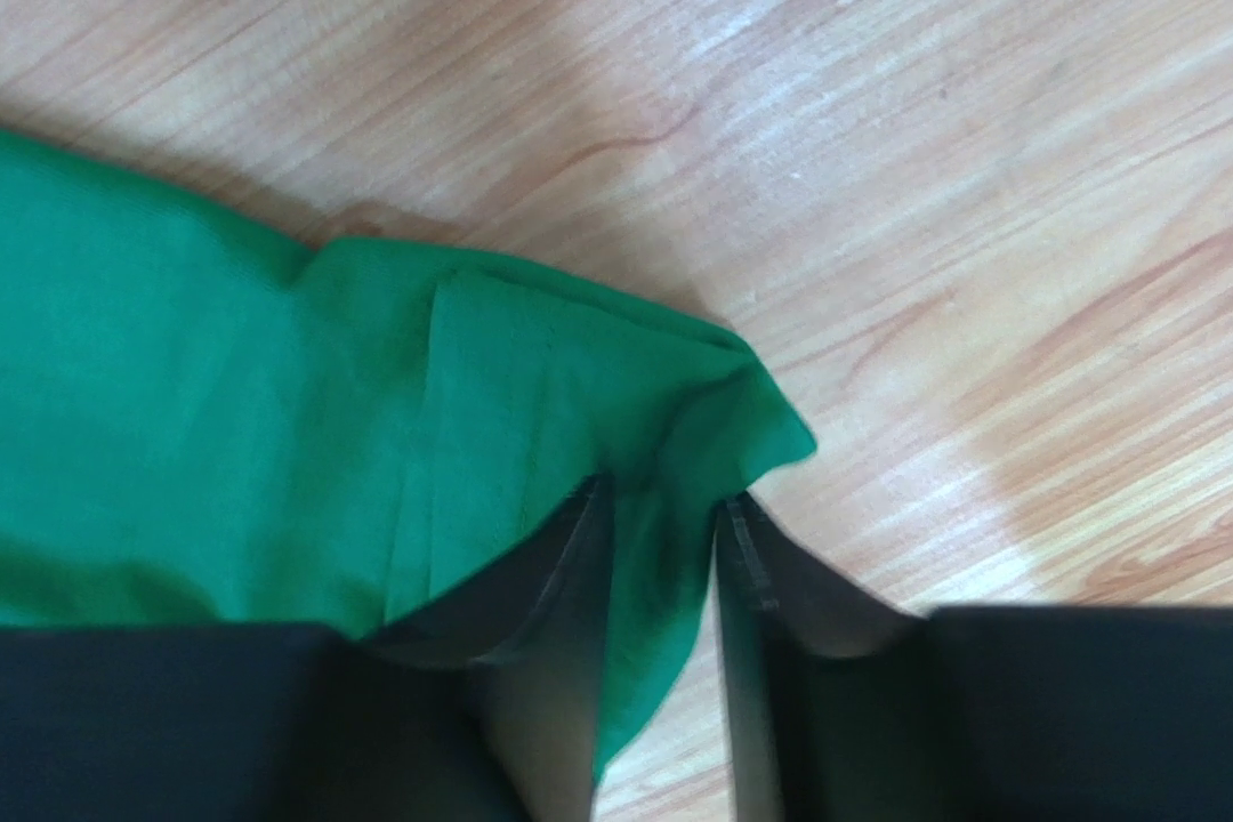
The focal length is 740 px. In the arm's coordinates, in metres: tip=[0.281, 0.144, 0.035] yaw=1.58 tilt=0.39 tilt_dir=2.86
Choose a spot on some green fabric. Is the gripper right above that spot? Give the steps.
Green fabric: at (270, 426)
Going straight down, the gripper lands at: (657, 471)
Error right in the image ≈ -0.081 m
Error up in the image ≈ 0.011 m
Image right, in the arm's axes = (cos(yaw), sin(yaw)) = (cos(1.58), sin(1.58)) = (-0.009, 1.000)
Image up, in the arm's axes = (-sin(yaw), cos(yaw)) = (-1.000, -0.009)
Move = error right × image right + error up × image up = -0.081 × (-0.009, 1.000) + 0.011 × (-1.000, -0.009) = (-0.010, -0.081) m
New position = tip + move = (0.281, 0.144) + (-0.010, -0.081) = (0.271, 0.063) m
Distance to move = √((-0.010)² + (-0.081)²) = 0.082 m
Lined up (within 0.02 m)? 0.082 ≥ 0.02, so no
